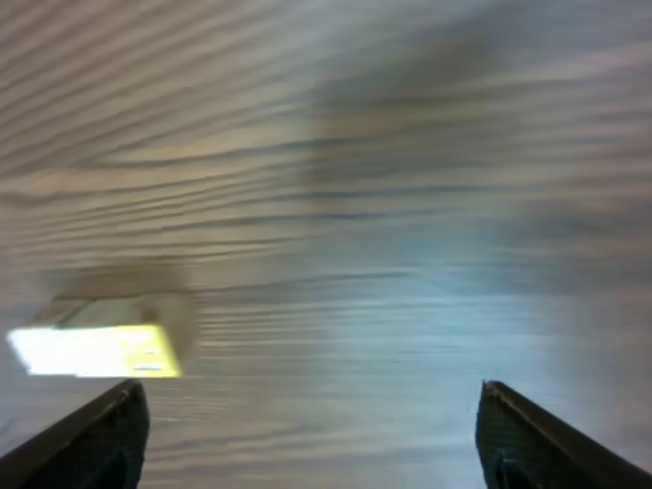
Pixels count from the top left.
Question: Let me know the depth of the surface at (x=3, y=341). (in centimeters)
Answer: approximately 27.0 centimeters

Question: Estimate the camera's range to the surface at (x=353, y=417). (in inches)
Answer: approximately 9.3 inches

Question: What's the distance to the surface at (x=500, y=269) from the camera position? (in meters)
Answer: approximately 0.184 meters

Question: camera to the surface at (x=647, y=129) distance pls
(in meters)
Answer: approximately 0.152 meters

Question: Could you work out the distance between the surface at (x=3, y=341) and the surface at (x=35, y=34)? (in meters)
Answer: approximately 0.194 meters

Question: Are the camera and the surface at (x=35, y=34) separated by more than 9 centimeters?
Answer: yes

